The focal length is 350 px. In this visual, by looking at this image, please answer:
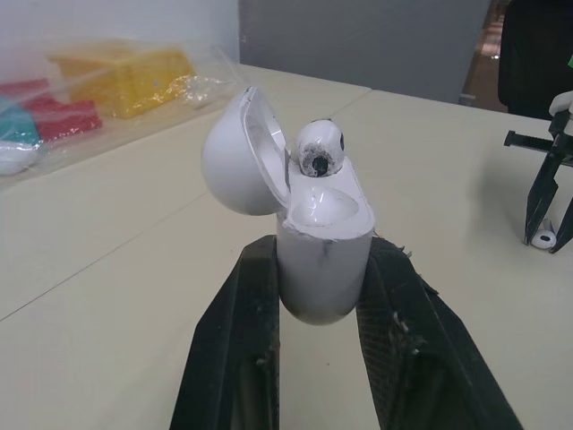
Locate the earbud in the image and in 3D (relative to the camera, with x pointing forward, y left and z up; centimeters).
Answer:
(543, 239), at (25.2, -19.1, -1.8)

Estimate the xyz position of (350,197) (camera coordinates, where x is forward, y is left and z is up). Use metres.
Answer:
(0.072, -0.013, 0.004)

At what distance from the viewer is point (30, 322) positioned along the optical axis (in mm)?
194

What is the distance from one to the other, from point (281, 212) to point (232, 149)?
0.016 meters

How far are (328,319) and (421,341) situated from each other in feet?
0.076

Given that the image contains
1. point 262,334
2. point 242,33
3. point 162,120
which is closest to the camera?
point 262,334

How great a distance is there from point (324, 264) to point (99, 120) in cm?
45.4

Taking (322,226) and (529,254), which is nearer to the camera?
(322,226)

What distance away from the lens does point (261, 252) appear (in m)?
0.077

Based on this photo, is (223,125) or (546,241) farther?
(546,241)

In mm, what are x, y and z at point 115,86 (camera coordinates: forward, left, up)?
(448, 224, 168)

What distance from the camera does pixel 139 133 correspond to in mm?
429

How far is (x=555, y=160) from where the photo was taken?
9.71 inches

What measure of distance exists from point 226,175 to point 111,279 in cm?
19.2

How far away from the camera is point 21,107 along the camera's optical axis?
37.6 cm

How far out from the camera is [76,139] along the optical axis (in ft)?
1.288

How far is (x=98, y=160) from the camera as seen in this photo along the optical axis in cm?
36.1

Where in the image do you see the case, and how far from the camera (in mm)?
(321, 268), 69 mm

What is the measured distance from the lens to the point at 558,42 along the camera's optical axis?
82.8 centimetres
